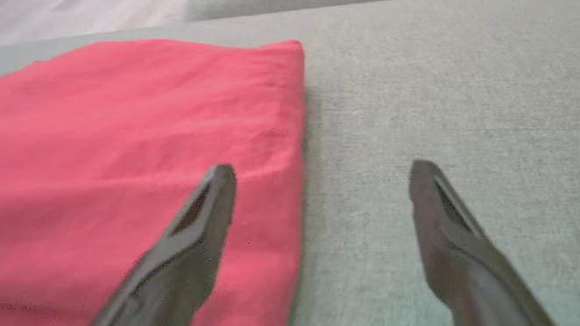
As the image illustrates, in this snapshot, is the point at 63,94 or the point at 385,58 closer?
the point at 63,94

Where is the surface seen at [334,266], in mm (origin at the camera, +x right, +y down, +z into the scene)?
(16, 37, 155)

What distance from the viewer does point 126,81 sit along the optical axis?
200mm

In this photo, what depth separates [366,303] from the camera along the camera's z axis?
0.143 m

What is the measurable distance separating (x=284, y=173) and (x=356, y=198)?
3.3 centimetres

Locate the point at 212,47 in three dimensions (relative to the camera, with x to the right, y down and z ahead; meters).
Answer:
(-0.037, -0.056, 0.208)

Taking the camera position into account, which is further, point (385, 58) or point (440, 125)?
point (385, 58)

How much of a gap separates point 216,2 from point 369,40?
12.73 inches

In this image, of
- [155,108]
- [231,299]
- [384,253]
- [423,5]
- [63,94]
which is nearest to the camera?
[231,299]

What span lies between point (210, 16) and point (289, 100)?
399mm

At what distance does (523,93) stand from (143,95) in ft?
0.592

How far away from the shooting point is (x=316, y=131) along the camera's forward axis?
0.209 meters

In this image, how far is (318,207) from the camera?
0.573ft

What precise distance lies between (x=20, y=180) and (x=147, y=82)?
0.064 m

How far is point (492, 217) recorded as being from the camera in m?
0.157

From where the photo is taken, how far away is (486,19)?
276 millimetres

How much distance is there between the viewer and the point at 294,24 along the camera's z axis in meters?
0.323

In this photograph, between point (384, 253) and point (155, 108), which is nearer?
point (384, 253)

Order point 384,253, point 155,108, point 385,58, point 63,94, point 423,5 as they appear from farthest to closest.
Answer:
1. point 423,5
2. point 385,58
3. point 63,94
4. point 155,108
5. point 384,253

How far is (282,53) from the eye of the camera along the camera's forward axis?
209 millimetres

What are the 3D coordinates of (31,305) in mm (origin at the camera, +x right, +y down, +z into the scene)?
(-81, 45, 142)

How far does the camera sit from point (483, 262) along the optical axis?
0.075 metres

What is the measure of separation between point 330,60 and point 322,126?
0.215ft
